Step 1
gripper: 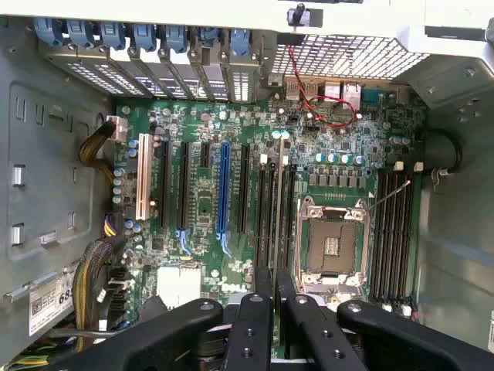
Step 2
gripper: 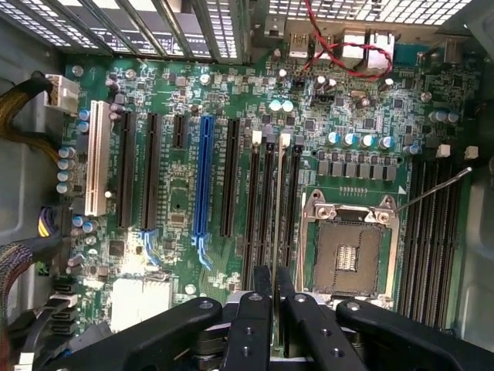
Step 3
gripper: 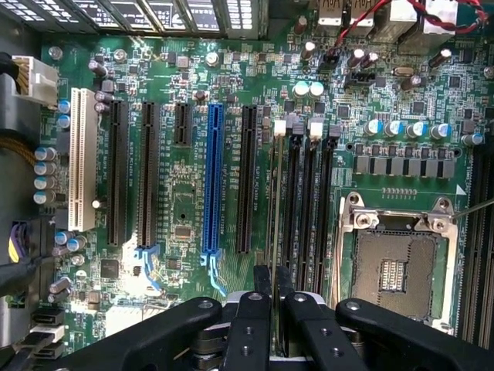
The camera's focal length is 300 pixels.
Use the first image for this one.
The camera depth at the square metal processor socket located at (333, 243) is 318 mm.
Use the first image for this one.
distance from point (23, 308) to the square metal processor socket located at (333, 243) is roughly 269 mm
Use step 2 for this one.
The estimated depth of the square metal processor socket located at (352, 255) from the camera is 237 mm.
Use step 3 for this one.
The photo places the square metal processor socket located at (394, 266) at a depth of 191 mm.
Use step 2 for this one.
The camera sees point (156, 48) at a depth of 214 mm.
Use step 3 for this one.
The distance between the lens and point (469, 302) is 190 mm.
